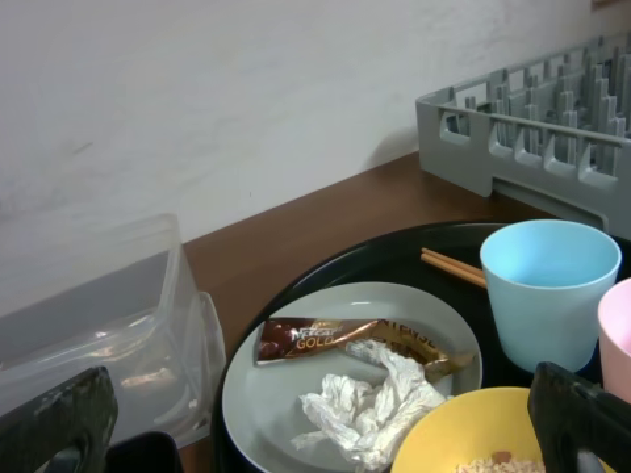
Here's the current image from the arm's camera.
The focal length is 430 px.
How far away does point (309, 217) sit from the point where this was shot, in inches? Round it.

It's 24 in away.

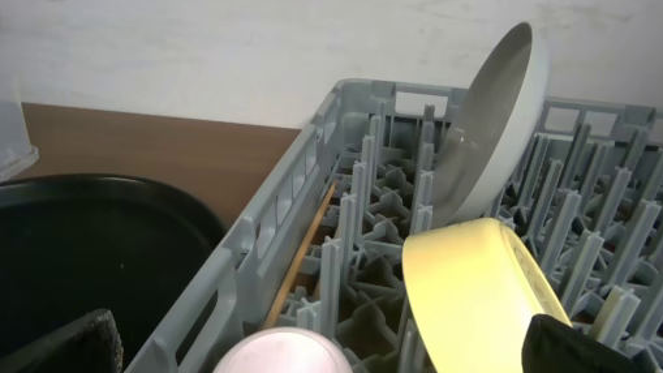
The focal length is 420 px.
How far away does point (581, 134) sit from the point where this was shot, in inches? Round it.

It's 18 in away.

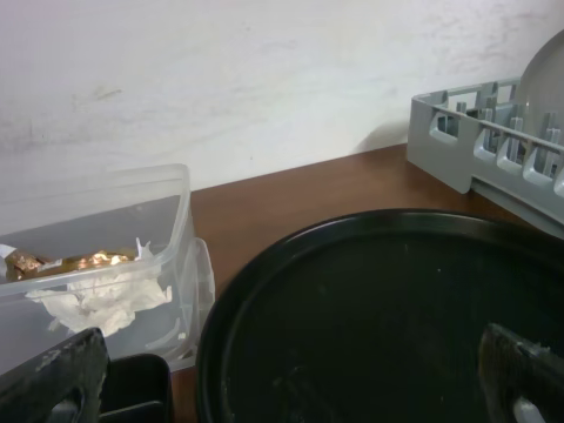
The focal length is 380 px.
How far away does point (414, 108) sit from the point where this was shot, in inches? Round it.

It's 24 in away.

